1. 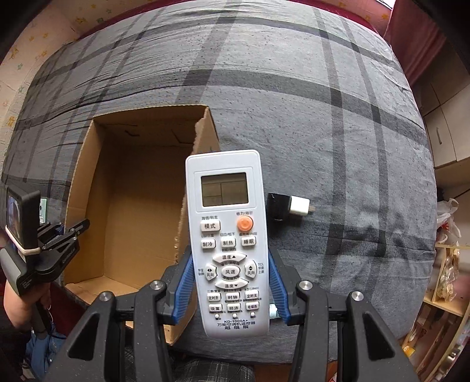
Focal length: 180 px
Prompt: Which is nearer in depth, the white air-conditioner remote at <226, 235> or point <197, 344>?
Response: white air-conditioner remote at <226, 235>

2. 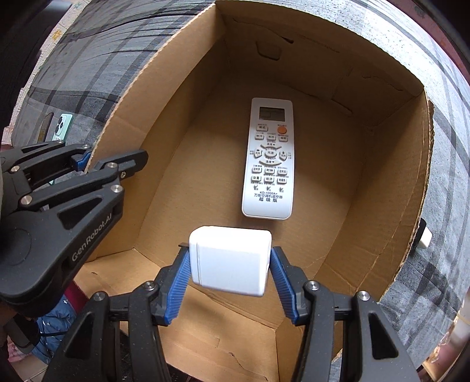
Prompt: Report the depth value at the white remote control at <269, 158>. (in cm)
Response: 16.9

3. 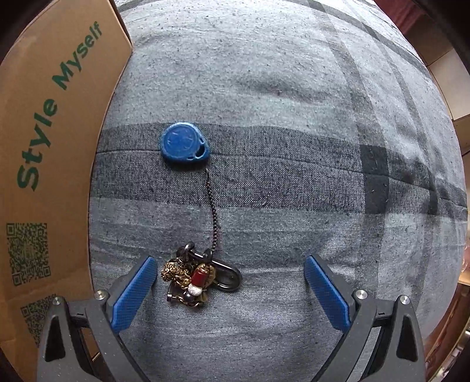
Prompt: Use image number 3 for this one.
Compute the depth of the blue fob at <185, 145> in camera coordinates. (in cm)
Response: 10.3

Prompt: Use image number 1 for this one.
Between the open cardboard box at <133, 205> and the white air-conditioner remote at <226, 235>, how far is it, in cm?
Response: 27.4

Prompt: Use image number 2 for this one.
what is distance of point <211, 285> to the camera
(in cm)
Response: 10.6

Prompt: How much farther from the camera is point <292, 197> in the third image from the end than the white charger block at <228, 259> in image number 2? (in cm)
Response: 16.7

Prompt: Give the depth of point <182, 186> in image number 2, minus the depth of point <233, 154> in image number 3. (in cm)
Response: 9.4

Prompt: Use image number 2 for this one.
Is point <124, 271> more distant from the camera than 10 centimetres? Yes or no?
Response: Yes.

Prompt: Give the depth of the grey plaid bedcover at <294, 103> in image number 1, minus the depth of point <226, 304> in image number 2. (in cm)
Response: 11.1

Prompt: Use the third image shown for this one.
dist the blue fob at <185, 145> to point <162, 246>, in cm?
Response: 6.4

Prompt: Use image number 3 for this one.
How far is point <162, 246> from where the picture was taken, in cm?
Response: 10.6

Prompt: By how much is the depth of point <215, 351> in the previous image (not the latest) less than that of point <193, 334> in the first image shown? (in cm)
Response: 15.3

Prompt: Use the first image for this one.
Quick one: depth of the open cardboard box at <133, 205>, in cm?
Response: 30.7

